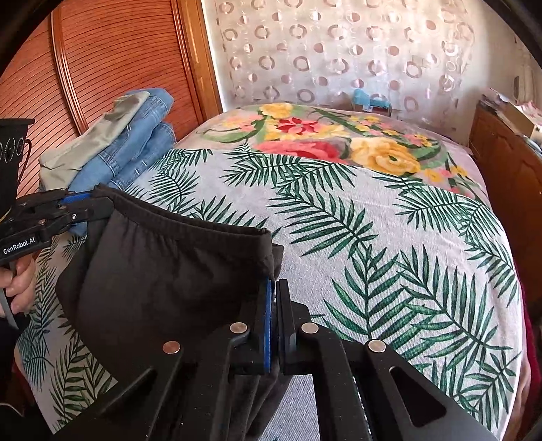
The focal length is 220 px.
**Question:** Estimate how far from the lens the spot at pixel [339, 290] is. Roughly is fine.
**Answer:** about 15cm

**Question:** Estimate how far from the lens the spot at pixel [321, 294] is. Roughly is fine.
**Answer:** about 15cm

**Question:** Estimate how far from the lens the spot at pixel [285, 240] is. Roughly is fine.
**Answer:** about 19cm

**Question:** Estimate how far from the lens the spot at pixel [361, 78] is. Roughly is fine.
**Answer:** about 147cm

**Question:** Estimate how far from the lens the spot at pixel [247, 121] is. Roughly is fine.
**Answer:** about 116cm

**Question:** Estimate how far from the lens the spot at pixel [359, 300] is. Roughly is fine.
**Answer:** about 15cm

